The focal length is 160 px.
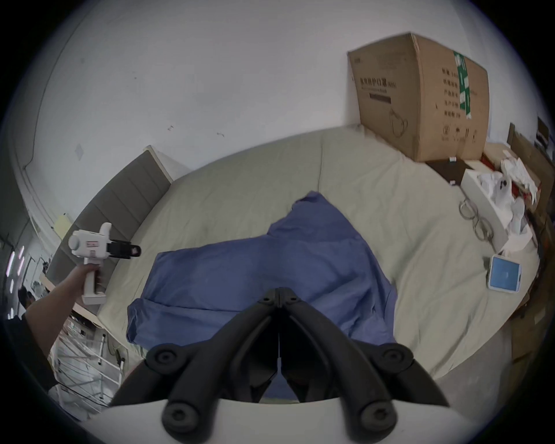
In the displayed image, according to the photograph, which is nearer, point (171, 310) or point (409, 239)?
point (409, 239)

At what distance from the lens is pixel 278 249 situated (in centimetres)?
36.0

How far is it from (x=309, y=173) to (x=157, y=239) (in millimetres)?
686

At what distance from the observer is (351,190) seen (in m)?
0.44

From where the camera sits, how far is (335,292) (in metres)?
0.25

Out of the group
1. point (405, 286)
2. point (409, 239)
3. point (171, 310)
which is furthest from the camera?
point (171, 310)

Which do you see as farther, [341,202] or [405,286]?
[341,202]

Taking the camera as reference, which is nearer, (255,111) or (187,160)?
(255,111)

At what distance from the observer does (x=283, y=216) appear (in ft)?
1.46

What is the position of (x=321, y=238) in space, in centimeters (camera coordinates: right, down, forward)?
(9.5, 3.6, 34.8)

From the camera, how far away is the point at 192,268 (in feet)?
1.32

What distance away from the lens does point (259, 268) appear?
34.2 cm

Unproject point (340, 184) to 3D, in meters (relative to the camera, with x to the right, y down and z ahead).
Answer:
(0.194, -0.116, 0.471)

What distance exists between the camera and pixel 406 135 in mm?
454

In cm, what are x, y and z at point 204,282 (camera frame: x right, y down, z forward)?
(-17.8, 14.7, 35.7)

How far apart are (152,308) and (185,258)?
18.9cm

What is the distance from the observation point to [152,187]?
0.96m

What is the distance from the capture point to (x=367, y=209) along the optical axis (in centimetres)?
37.5

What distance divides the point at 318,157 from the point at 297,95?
516 millimetres

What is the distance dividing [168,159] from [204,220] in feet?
3.06

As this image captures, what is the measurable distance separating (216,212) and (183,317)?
14.59 inches

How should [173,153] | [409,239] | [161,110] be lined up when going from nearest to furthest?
[409,239] → [161,110] → [173,153]

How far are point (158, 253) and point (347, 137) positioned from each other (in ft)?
3.35
